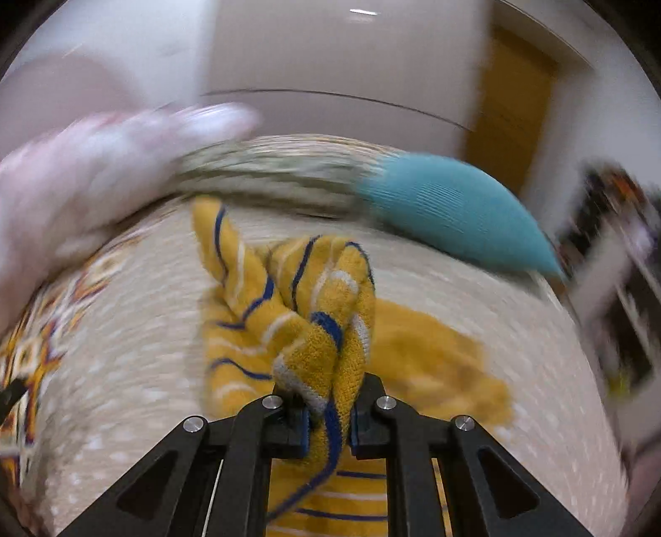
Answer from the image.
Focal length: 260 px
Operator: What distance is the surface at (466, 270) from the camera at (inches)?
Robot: 14.7 inches
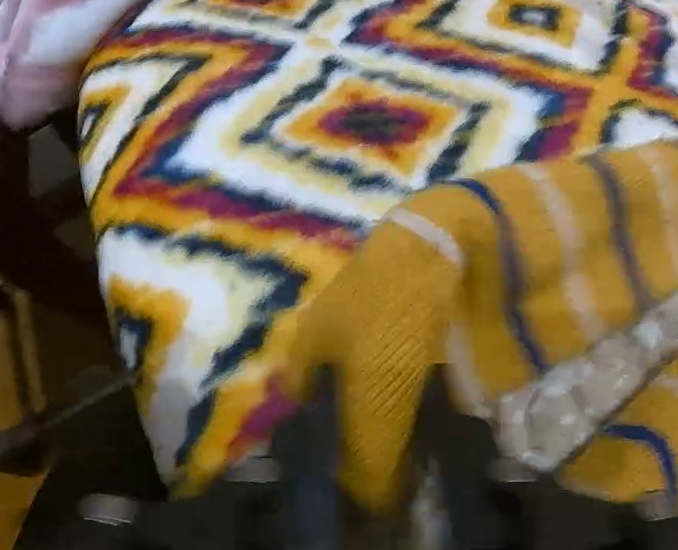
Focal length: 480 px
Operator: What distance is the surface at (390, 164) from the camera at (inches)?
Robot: 6.9 inches
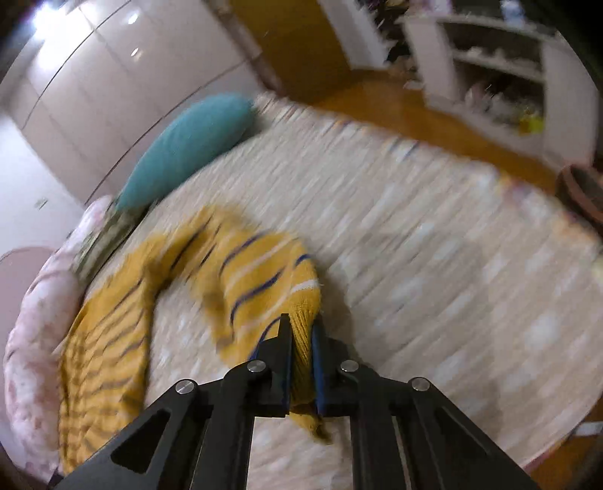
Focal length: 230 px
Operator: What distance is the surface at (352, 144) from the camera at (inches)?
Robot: 10.4 inches
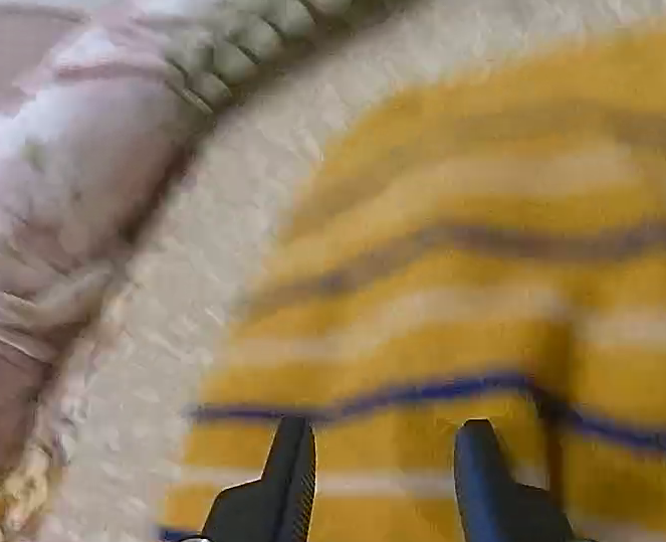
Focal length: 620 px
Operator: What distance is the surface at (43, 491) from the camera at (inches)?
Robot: 18.9 inches
